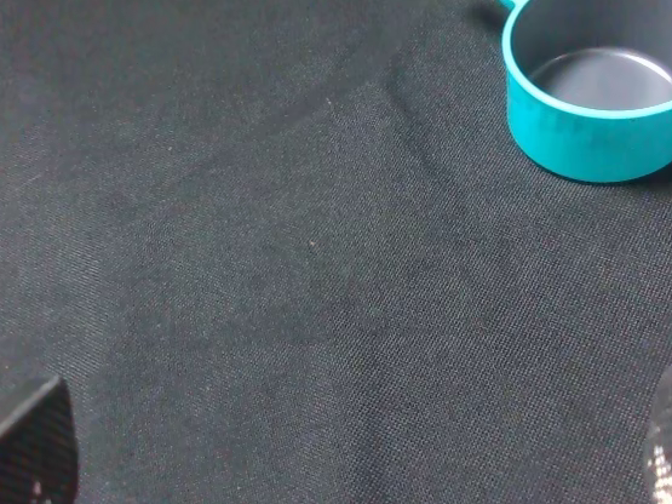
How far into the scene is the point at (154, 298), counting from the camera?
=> Maybe 16.4 in.
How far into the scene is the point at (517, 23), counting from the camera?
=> Maybe 14.7 in.
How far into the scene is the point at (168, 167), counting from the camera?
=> Maybe 18.1 in.
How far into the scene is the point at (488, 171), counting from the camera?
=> Maybe 16.5 in.
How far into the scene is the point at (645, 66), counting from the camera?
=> Maybe 16.3 in.
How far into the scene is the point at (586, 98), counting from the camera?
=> Maybe 16.1 in.
